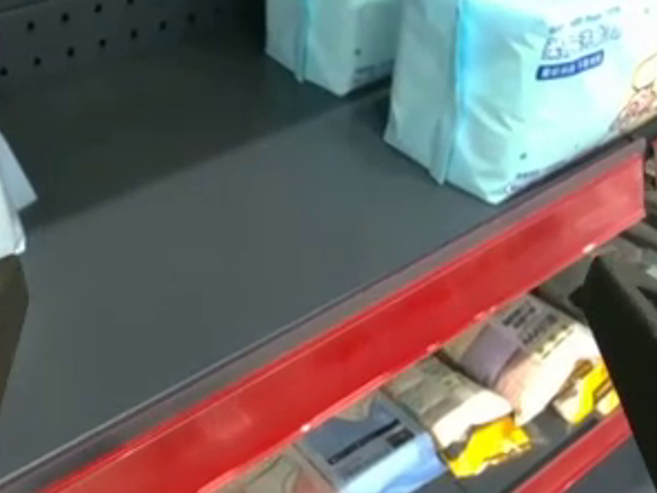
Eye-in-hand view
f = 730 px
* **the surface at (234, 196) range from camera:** 407 mm
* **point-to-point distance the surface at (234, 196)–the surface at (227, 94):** 124 mm
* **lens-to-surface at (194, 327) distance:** 323 mm
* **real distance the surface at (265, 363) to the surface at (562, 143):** 203 mm
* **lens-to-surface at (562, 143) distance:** 404 mm
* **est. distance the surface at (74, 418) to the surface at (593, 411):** 693 mm
